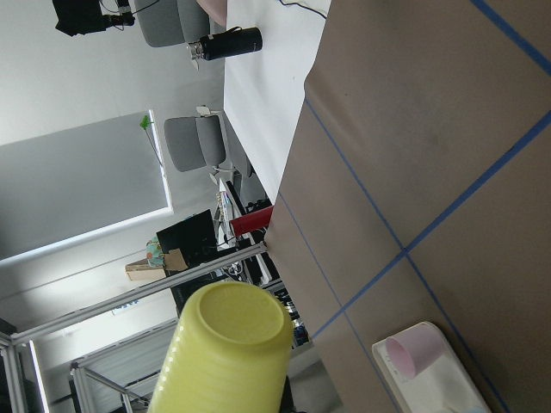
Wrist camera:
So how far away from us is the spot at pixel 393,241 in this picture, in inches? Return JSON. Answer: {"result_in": 29.5}
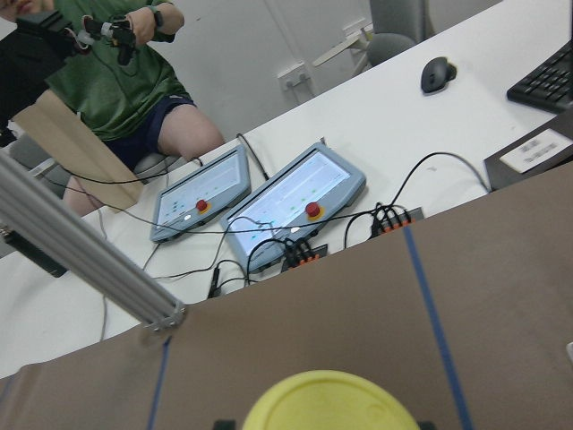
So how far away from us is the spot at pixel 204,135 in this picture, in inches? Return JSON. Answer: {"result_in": 53.1}
